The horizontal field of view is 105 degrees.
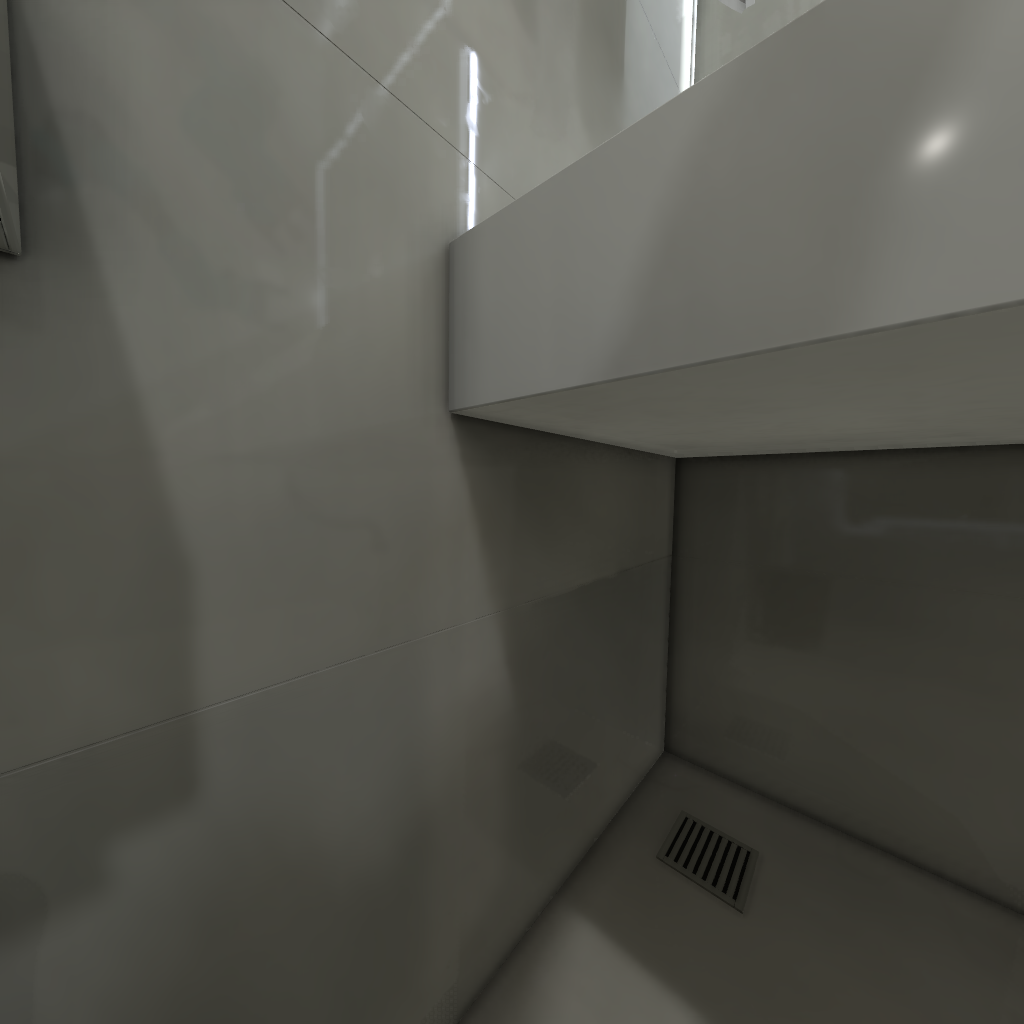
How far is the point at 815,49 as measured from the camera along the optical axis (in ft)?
0.549

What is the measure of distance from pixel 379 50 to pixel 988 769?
1020 mm

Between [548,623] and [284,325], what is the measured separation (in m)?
0.389

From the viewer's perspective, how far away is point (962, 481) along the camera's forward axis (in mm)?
520

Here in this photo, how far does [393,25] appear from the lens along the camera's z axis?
28.6 cm

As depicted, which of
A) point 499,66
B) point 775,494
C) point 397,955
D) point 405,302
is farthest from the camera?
point 775,494

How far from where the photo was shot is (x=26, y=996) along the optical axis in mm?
178

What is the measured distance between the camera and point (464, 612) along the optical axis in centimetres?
36.8

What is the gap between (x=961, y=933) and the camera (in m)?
0.476

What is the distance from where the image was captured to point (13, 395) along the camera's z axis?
16.7 centimetres

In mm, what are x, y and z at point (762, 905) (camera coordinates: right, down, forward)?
(327, 513, 504)

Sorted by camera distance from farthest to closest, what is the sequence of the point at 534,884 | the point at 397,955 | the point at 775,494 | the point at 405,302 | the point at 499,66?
1. the point at 775,494
2. the point at 534,884
3. the point at 499,66
4. the point at 397,955
5. the point at 405,302

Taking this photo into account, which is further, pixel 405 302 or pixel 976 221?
pixel 405 302

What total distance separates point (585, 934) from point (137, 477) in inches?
25.89

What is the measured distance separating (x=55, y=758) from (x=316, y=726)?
0.402 feet

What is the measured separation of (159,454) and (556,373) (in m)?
0.232

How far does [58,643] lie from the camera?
7.08 inches

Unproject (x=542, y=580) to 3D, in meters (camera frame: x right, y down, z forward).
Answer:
(0.036, 0.081, 0.458)

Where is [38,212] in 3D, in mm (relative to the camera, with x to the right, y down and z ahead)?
(-207, -131, 169)

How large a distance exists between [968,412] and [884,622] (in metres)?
0.408

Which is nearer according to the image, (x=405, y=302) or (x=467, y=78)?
(x=405, y=302)

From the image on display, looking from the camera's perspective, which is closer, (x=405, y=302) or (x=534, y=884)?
(x=405, y=302)

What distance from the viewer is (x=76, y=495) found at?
0.596 feet
